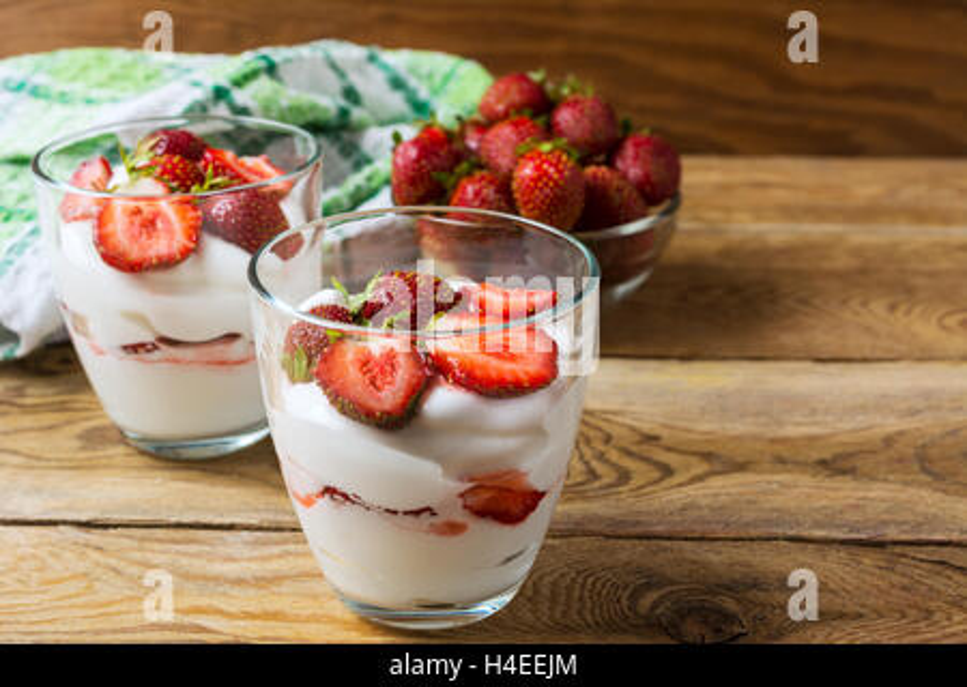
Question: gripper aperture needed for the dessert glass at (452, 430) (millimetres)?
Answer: 79 mm

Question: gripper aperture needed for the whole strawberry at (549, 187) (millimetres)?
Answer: 25 mm

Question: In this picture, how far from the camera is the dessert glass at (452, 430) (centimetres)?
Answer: 43.8 cm

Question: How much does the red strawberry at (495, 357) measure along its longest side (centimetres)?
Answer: 3.0 cm

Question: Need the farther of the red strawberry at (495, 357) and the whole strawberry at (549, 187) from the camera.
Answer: the whole strawberry

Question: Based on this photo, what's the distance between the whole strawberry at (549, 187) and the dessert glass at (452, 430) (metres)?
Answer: 0.173 m

